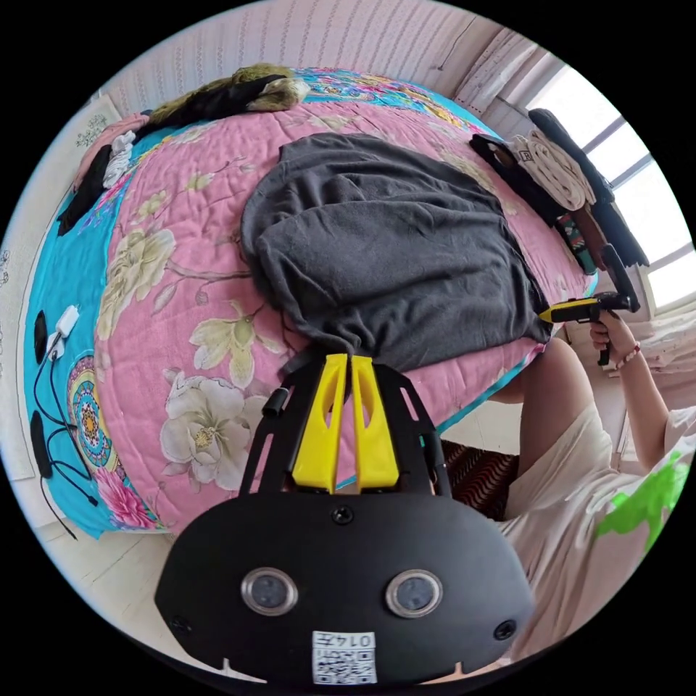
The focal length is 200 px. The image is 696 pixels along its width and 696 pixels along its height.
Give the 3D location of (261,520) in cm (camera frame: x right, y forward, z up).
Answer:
(-2.5, 4.2, -4.6)

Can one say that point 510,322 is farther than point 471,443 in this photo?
No

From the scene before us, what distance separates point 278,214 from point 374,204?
0.11 meters

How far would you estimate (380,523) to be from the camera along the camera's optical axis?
43mm

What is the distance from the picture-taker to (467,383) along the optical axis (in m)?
0.22

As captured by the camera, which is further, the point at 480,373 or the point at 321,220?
the point at 480,373

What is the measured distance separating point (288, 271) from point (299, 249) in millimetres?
22

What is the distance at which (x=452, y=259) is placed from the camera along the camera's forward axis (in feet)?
0.69

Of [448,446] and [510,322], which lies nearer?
[510,322]

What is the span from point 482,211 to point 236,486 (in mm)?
534

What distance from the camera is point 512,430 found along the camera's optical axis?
86.3 centimetres

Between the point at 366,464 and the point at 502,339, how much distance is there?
0.886 feet

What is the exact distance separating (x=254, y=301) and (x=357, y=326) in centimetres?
9.9

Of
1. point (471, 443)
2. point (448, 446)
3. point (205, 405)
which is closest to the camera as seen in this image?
point (205, 405)

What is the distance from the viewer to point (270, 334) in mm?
172

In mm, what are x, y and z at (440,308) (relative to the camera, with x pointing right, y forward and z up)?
(97, 203, 49)

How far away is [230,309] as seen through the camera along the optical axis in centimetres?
16.3

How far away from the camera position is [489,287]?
9.09 inches

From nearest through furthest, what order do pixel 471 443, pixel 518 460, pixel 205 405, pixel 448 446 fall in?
pixel 205 405 → pixel 518 460 → pixel 448 446 → pixel 471 443

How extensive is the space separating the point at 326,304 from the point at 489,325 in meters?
0.21

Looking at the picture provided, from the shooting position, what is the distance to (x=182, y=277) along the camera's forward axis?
0.522 feet

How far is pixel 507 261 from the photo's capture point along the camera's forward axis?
25.4 cm

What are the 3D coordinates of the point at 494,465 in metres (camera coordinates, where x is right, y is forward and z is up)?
(0.331, 0.353, -0.254)
